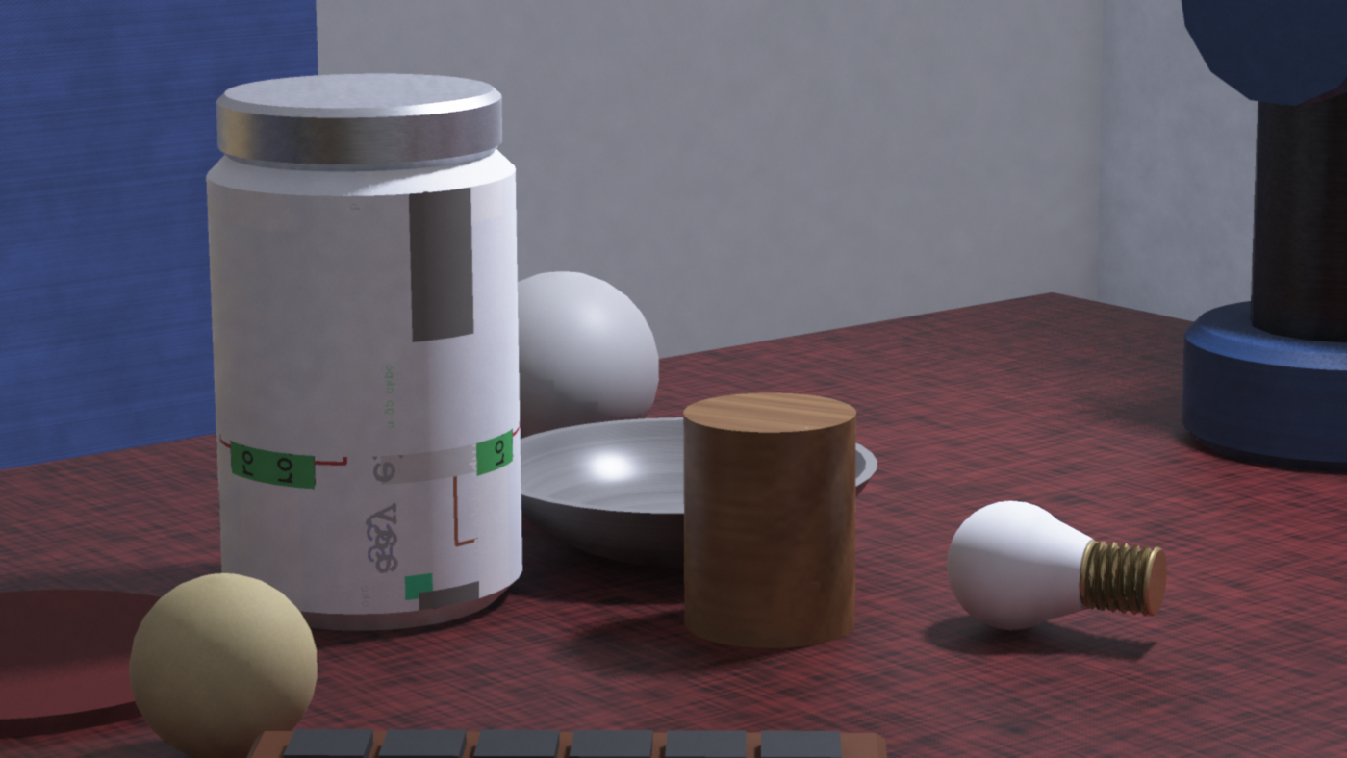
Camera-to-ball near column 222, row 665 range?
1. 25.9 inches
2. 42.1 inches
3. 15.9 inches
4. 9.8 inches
1
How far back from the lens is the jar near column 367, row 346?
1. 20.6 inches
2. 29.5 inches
2
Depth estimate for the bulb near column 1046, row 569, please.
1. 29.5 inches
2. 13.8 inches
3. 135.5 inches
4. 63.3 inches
1
